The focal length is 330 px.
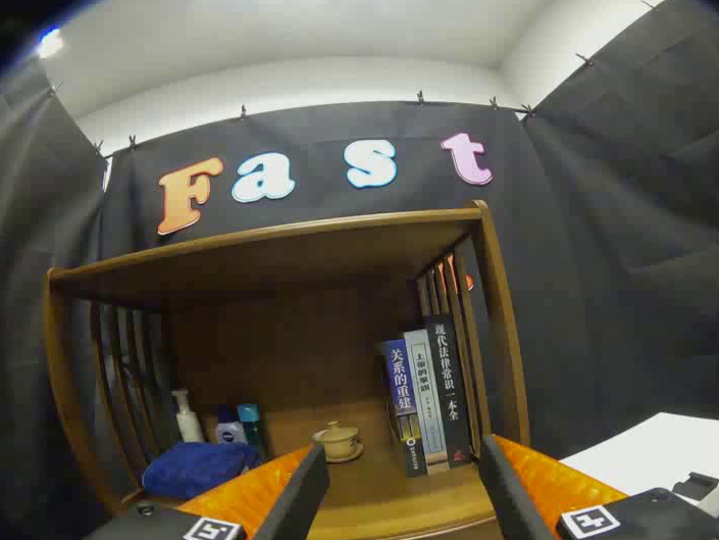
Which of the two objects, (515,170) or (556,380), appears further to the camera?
(515,170)

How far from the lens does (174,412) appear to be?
55.0cm

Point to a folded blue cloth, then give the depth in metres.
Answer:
(198, 469), 0.395 metres

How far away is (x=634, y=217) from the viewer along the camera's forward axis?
35.28 inches

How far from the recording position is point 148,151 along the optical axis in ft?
4.244

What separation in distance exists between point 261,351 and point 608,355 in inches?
45.50

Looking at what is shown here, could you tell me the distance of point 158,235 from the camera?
117.8 centimetres

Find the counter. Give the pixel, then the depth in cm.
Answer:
(390, 501), 34.3 cm

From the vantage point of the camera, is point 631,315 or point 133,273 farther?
point 631,315

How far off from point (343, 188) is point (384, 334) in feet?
2.900

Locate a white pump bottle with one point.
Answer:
(189, 419)

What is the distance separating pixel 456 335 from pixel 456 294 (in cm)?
7.1

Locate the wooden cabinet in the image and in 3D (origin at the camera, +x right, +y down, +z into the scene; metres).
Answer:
[288,360], at (-0.151, 0.209, 0.652)

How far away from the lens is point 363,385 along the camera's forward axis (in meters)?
0.643

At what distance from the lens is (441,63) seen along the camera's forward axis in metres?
1.863

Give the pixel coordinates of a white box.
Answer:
(680, 456)

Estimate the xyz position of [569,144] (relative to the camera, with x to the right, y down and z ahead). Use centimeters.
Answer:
(94.5, -72.3, 124.2)

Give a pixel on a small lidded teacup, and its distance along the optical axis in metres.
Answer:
(338,438), 0.512 metres

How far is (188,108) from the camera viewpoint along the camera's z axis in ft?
4.897

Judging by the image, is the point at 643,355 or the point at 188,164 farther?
the point at 188,164

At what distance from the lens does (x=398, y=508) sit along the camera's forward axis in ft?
1.050

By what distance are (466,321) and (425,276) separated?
0.222 metres

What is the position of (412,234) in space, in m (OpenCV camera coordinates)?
(0.066, -0.053, 0.416)
